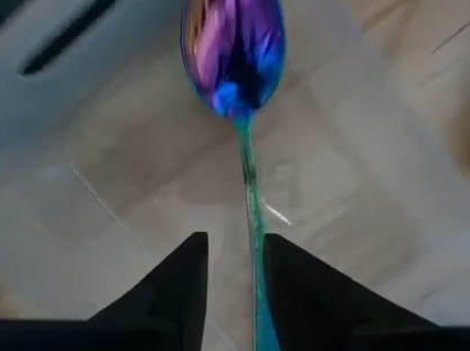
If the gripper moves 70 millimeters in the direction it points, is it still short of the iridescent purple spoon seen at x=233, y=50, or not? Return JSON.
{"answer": false}
